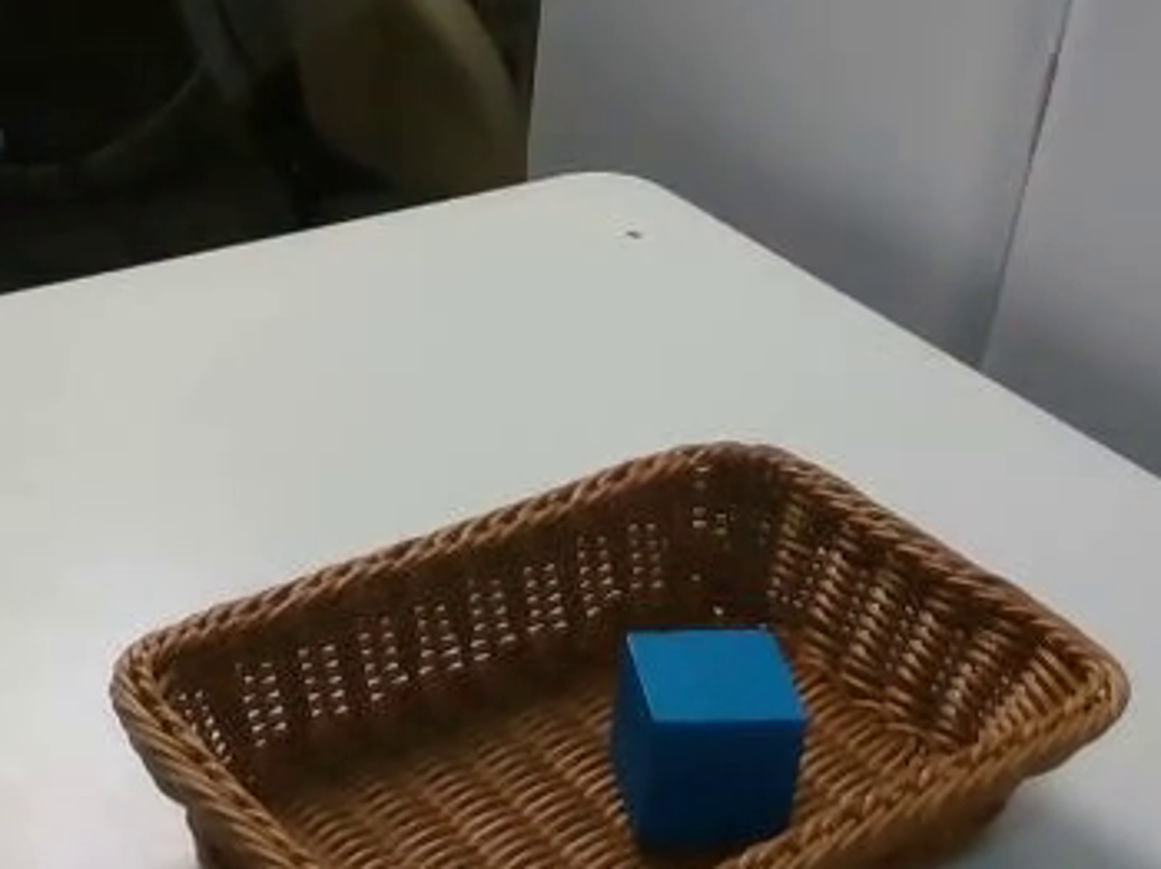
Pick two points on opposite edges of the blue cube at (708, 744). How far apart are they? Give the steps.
Physical size ≈ 6.2 cm
Opposite edges: (612, 744), (801, 744)
Size in the image = 801 − 612 = 189 px
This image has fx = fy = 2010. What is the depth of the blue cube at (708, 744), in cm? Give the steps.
Distance = focal length × physical size / size in the image = 2010 × 6.2 / 189 = 65.9 cm
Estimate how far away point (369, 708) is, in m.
0.70
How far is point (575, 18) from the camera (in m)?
1.24
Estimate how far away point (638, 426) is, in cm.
90.6
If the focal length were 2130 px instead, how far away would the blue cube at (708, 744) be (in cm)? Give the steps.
Distance = focal length × physical size / size in the image = 2130 × 6.2 / 189 = 69.9 cm
